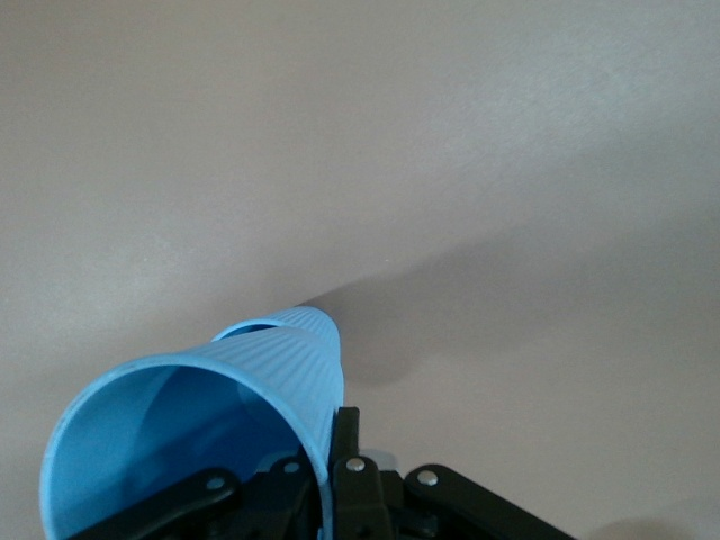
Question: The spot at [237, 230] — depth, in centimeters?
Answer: 33.3 cm

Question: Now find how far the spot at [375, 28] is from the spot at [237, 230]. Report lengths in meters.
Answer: 0.177 m

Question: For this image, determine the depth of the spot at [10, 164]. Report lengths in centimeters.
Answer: 33.9 cm

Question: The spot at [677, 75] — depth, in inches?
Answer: 11.7 in

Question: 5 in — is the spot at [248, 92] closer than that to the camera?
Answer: no

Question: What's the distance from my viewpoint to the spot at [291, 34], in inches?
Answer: 12.3 in

